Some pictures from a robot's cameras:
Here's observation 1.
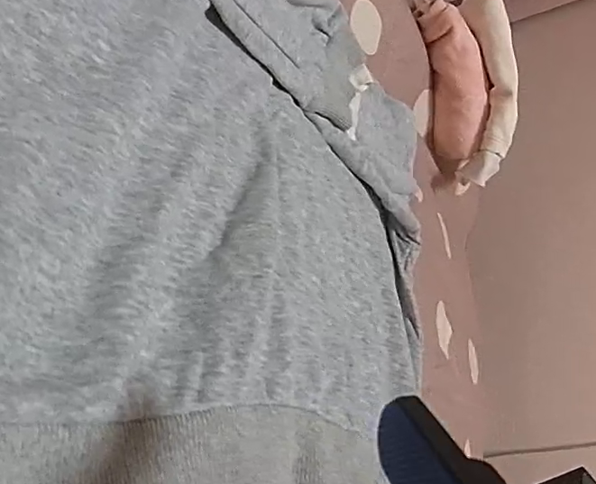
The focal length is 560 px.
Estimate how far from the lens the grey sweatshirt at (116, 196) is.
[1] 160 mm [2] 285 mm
1
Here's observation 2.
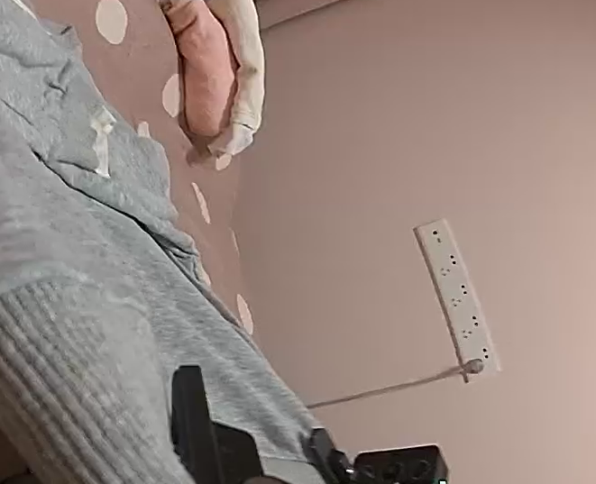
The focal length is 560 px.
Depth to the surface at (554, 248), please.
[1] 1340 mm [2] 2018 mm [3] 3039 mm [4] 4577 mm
1
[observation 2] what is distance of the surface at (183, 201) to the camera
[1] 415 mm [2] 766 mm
2
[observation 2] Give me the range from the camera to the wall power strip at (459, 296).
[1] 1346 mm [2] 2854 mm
1
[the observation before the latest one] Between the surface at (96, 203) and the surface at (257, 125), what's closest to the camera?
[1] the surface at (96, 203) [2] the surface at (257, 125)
1
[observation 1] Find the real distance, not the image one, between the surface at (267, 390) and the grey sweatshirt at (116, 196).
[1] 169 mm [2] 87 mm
2
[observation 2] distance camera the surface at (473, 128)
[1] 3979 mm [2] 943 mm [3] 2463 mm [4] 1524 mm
4
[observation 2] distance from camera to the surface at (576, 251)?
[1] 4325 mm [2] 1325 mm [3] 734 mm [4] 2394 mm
2
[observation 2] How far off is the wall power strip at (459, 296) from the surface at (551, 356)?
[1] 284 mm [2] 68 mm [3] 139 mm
1
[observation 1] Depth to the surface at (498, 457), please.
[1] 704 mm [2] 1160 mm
2
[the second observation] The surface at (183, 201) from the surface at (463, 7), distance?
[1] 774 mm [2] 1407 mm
2
